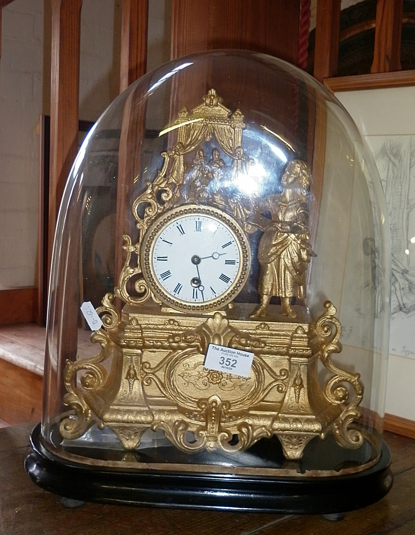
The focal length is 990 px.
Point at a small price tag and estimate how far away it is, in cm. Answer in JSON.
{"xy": [228, 360], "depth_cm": 81.9}
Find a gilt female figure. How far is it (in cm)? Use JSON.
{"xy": [285, 241], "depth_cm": 82.9}
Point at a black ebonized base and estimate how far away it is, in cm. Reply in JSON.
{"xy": [209, 486], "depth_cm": 78.1}
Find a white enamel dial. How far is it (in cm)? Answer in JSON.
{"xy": [197, 258], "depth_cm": 82.5}
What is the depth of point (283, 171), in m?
0.84
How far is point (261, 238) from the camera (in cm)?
83.7
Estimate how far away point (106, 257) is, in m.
0.87
